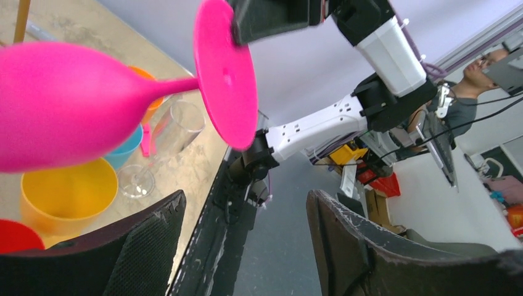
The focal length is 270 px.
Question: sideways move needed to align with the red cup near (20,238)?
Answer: It comes to 8.3 in to the left.

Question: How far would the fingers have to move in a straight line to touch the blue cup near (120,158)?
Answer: I'd put it at 9.8 in.

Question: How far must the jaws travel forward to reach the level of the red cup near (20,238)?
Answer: 0.7 in along the approach axis.

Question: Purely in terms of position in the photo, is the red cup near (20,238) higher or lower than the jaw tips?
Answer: In the photo, the red cup near (20,238) appears lower than the jaw tips.

